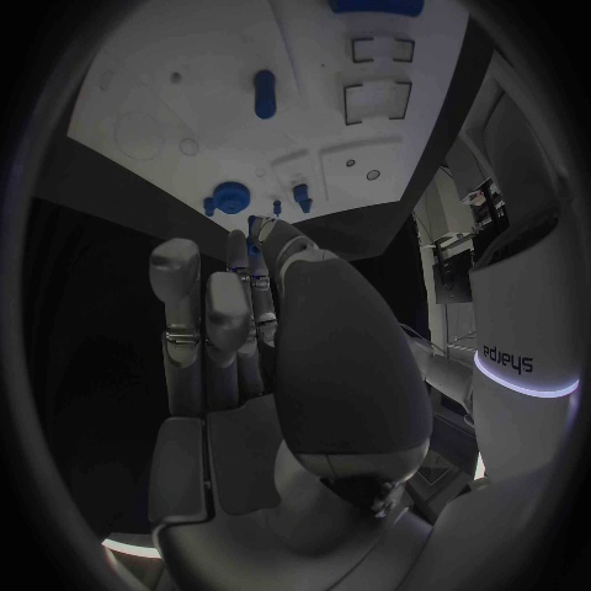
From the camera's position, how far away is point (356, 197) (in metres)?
0.283

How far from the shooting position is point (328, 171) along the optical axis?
216mm

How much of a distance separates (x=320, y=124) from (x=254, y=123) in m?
0.075

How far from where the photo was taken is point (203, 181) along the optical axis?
0.202 metres

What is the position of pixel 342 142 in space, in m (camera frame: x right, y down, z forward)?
(0.066, -0.157, 0.173)

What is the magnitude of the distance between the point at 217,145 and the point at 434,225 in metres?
1.678

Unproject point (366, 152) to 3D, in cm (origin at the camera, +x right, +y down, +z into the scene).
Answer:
(10.0, -15.4, 17.8)

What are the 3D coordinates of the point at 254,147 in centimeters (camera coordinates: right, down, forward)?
(-4.5, -14.5, 16.9)

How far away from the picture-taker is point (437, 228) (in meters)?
1.068

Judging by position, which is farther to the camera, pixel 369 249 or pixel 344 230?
pixel 369 249

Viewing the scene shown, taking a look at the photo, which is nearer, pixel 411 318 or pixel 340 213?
pixel 340 213

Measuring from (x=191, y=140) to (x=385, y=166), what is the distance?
0.266 metres

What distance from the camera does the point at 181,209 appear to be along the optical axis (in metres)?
0.246

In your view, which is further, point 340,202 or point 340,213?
point 340,213

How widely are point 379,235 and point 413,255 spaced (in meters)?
1.045

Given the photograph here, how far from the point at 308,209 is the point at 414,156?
19.4cm

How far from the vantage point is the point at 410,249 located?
47.52 inches

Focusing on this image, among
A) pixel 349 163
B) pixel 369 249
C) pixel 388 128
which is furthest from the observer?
pixel 369 249

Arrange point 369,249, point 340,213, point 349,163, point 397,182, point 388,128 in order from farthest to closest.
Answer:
point 369,249
point 340,213
point 397,182
point 349,163
point 388,128

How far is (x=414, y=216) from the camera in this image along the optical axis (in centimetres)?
126.8

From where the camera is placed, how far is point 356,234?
18.58 inches

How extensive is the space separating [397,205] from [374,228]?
0.117 m

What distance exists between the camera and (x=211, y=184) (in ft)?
0.694
